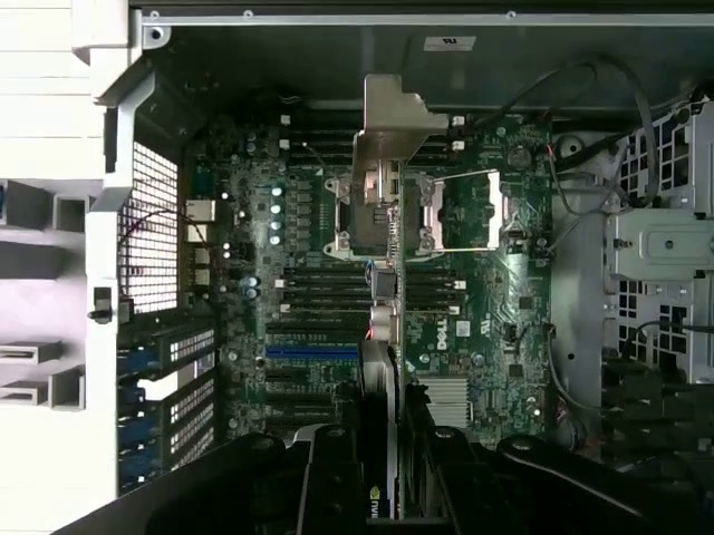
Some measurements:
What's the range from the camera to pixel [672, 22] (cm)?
Approximately 23.3 cm
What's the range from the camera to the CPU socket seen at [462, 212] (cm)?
Approximately 37.6 cm
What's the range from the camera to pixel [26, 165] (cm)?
Approximately 40.6 cm
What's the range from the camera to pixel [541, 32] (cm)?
Approximately 23.9 cm
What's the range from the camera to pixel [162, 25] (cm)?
Approximately 23.3 cm
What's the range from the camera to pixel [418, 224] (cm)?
Approximately 37.5 cm
